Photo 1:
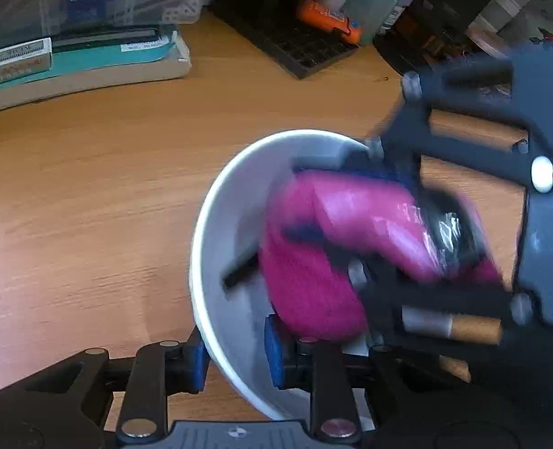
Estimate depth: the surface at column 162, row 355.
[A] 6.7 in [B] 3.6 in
[B] 3.6 in
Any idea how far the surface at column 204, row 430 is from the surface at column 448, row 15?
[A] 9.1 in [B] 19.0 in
[B] 19.0 in
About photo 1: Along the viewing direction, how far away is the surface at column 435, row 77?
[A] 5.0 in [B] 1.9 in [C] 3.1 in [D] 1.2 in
[A] 5.0 in
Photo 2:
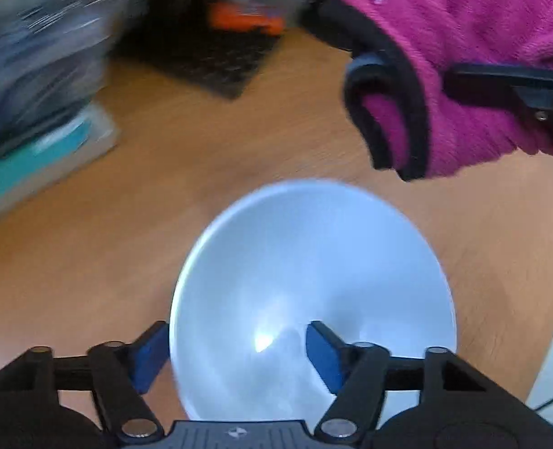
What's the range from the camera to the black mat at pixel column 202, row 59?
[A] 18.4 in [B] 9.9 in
[B] 9.9 in
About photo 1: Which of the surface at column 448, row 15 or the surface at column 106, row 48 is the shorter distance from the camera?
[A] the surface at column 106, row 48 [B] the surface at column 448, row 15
[A] the surface at column 106, row 48
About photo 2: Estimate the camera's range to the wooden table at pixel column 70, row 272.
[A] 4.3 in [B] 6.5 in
[B] 6.5 in
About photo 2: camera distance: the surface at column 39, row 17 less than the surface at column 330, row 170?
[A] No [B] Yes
[B] Yes
